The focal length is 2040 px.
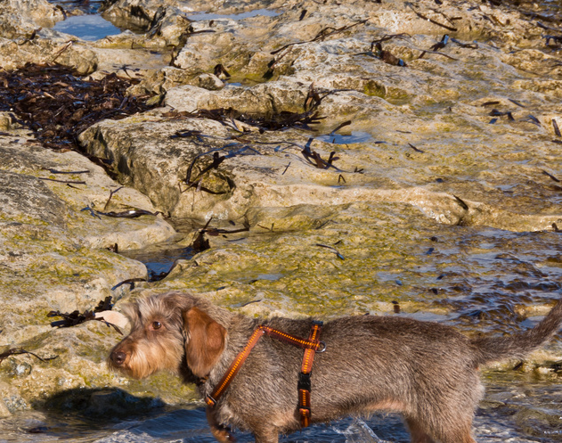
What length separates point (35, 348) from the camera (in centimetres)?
1150

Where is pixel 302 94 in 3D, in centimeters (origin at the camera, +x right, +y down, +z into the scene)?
(18, -109, 1761)

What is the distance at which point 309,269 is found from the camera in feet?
43.4

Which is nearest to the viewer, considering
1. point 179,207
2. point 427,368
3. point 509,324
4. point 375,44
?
point 427,368

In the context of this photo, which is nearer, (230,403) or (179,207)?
(230,403)

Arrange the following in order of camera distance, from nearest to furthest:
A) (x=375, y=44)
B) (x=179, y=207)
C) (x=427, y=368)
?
(x=427, y=368) → (x=179, y=207) → (x=375, y=44)

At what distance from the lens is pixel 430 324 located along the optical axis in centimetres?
1048

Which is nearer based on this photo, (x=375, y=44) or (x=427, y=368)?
(x=427, y=368)

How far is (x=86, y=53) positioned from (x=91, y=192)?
4.85 m

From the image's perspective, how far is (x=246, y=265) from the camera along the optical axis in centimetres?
1326

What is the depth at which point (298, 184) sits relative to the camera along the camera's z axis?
14960 millimetres

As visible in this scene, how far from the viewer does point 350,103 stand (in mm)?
17510

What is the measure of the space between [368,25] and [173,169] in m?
5.87

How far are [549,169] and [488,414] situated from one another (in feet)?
19.1

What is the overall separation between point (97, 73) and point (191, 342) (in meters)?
9.27

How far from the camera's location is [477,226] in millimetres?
14874

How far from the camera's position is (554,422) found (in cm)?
1068

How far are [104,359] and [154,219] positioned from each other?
10.6 ft

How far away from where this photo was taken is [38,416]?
11.1m

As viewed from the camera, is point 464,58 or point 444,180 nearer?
point 444,180

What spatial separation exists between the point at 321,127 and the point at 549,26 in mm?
6904

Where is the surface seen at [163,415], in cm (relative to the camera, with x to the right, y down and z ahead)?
(-67, 110, 1159)

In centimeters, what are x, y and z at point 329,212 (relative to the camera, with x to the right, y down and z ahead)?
(34, -6, 1454)
